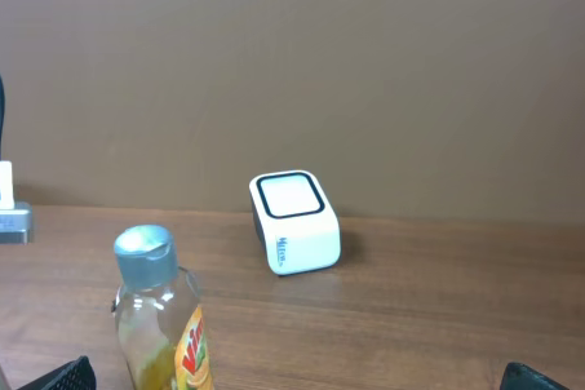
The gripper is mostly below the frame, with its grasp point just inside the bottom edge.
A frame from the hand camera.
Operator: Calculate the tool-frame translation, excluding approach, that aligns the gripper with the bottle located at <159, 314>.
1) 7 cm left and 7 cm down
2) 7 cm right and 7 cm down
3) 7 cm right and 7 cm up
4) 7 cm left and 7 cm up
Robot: 1
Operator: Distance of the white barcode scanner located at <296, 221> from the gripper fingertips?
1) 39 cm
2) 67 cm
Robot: 1
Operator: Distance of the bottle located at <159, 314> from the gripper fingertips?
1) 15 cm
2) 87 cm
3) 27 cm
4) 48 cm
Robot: 1
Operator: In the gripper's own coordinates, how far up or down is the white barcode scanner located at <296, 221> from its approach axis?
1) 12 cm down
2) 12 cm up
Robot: 1
